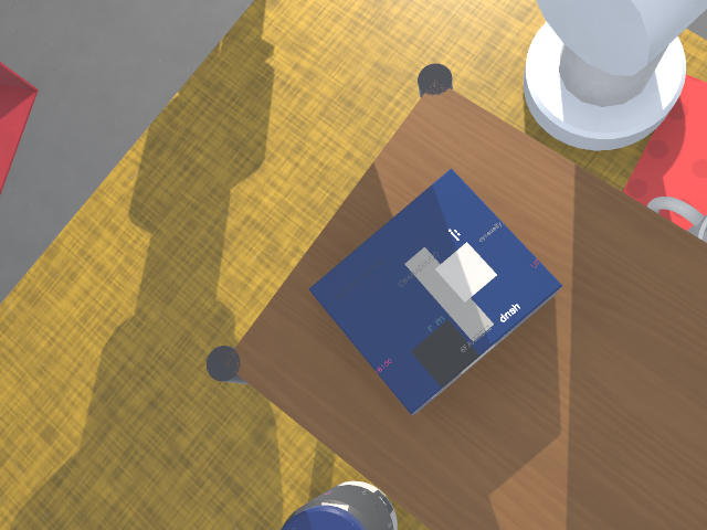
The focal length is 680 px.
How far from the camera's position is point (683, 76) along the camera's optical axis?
584 millimetres

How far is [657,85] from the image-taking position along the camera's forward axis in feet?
1.916

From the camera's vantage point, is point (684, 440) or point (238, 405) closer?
point (684, 440)

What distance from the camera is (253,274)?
2.126ft

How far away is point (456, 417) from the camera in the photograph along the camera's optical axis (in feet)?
1.022

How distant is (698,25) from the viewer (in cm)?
128.4

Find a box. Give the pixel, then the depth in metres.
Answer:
(434,290), 0.298 metres

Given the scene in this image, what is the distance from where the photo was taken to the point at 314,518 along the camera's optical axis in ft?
1.480

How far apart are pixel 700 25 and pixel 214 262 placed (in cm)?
110.0

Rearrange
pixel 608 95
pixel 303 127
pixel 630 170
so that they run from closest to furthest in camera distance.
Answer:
pixel 608 95
pixel 630 170
pixel 303 127

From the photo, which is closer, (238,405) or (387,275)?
(387,275)

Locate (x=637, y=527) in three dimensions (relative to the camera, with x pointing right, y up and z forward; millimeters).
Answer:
(121, -112, 290)

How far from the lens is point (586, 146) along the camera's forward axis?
60.8 cm

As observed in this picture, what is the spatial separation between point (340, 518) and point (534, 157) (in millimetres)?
266

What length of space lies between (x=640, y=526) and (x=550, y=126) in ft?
1.306

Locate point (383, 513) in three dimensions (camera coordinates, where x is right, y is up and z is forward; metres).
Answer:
(0.023, -0.192, 0.526)

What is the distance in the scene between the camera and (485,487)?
303 millimetres

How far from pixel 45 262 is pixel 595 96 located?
1.784 ft
